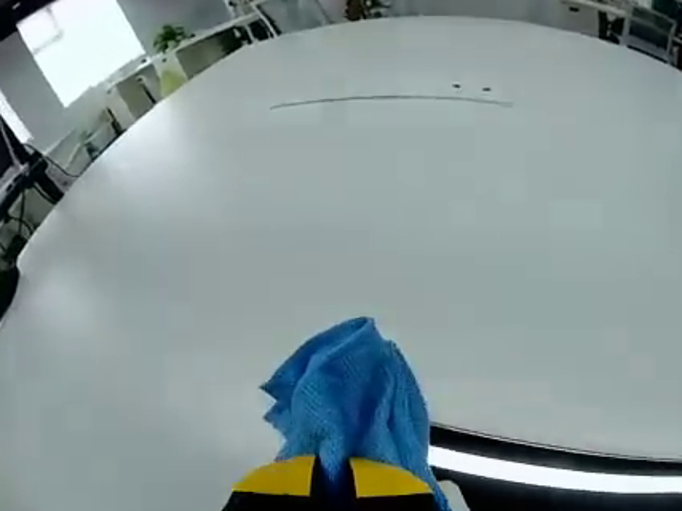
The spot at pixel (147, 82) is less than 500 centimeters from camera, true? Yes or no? Yes
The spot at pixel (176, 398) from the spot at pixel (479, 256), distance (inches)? 7.8 inches
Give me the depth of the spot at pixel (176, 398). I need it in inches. 6.6 inches
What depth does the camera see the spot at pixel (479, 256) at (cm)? 18.9 centimeters
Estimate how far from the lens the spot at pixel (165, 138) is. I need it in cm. 49.2 centimeters
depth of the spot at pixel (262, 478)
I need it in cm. 7.8 centimeters
